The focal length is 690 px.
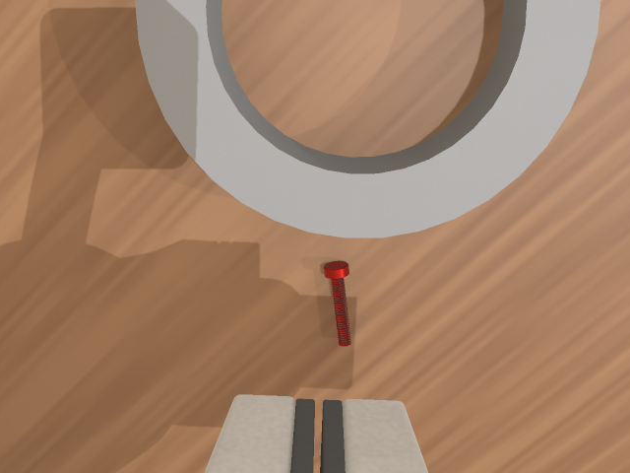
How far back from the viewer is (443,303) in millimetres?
211

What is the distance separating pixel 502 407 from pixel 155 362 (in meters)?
0.11

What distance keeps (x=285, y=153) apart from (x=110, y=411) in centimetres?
11.0

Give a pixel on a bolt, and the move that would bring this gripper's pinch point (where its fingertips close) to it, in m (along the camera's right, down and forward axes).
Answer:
(340,299), offset (0.007, -0.009, 0.117)

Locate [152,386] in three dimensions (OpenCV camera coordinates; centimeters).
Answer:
(-5.2, 4.8, 22.2)

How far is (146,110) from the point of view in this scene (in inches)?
7.74

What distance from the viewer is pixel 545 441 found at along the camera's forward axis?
224 millimetres

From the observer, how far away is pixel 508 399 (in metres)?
0.22

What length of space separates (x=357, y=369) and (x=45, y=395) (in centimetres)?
10.2

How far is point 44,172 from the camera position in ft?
0.67

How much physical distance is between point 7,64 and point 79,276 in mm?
65

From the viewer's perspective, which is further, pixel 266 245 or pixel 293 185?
pixel 266 245

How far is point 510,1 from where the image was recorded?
178 millimetres

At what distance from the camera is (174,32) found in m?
0.17

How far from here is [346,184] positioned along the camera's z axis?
0.18 meters

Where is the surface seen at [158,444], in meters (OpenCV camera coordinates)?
(-0.052, 0.069, 0.228)
